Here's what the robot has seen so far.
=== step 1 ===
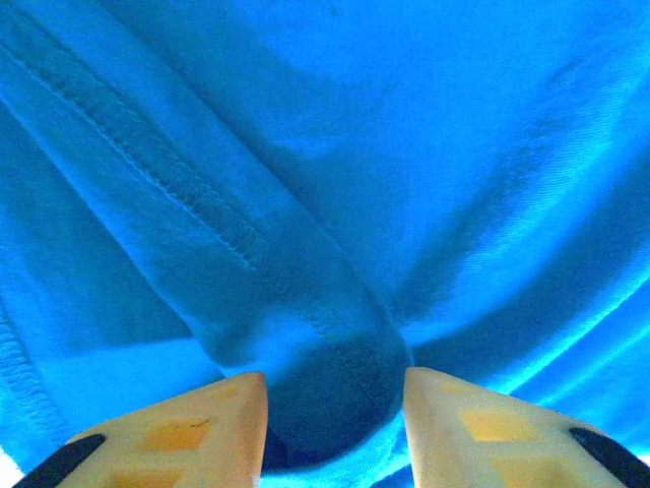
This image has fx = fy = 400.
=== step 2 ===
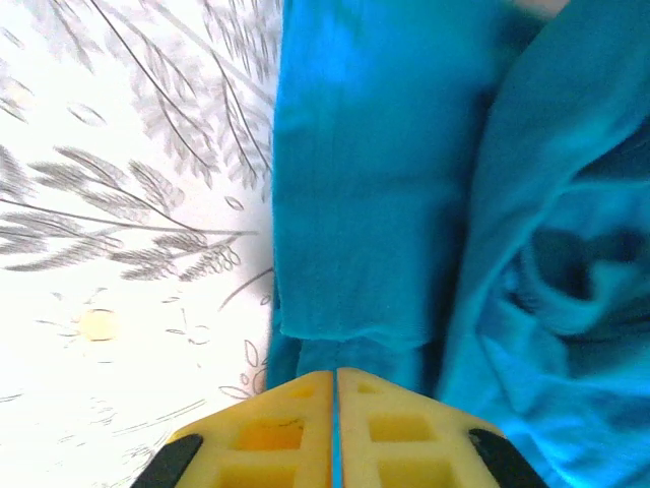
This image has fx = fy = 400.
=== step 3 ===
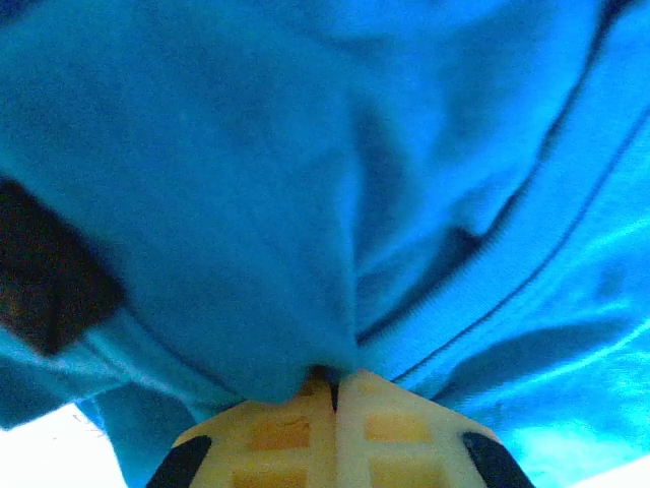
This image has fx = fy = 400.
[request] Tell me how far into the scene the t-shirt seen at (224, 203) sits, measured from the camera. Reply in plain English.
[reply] Close to 74 mm.
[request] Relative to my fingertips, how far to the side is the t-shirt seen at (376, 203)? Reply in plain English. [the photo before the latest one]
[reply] Estimate: 13 mm right.
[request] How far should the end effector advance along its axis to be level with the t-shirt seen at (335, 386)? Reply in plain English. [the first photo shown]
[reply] Roughly 9 mm.
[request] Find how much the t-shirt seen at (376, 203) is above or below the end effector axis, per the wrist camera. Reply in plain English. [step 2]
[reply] 29 mm up relative to the gripper axis.
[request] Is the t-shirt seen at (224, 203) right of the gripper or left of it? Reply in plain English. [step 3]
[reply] It's left for the t-shirt seen at (224, 203).
